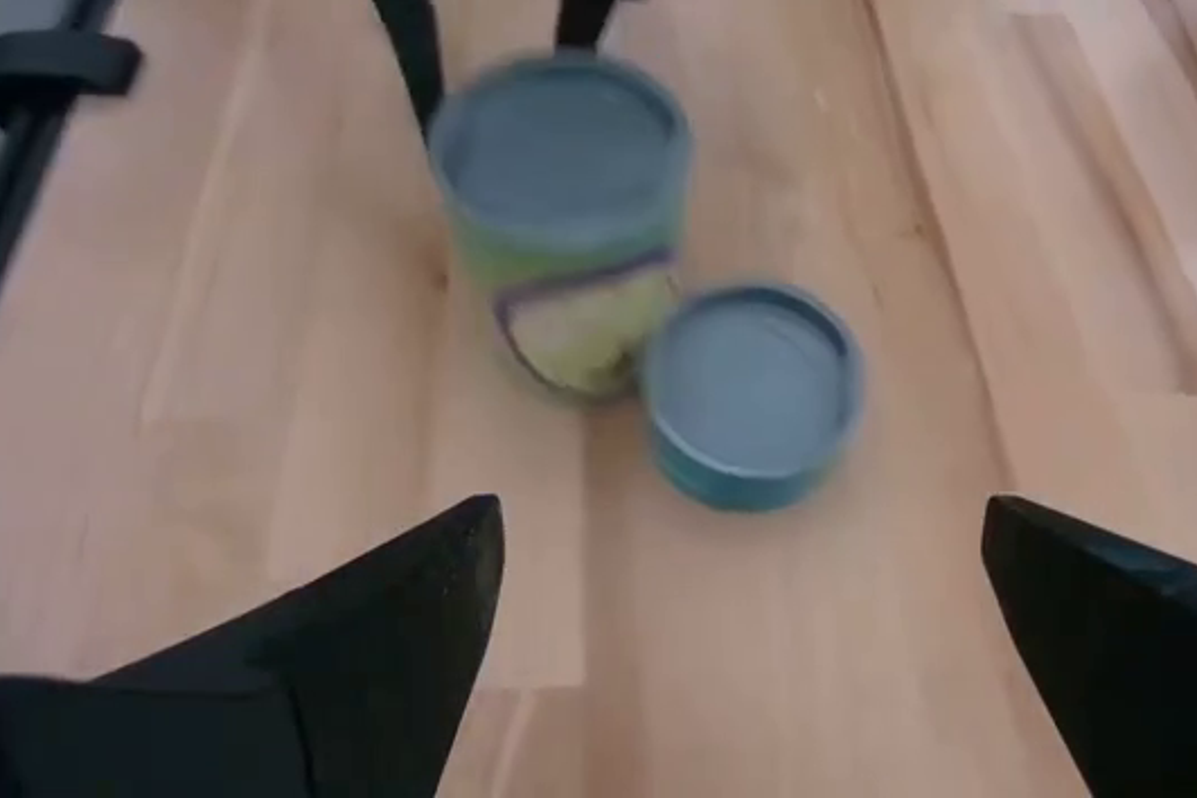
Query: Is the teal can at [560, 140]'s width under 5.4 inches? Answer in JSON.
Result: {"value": true}
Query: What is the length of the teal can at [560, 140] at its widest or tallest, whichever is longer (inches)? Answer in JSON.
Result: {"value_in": 3.9}
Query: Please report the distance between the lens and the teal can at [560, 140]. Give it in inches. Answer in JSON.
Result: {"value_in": 7.6}
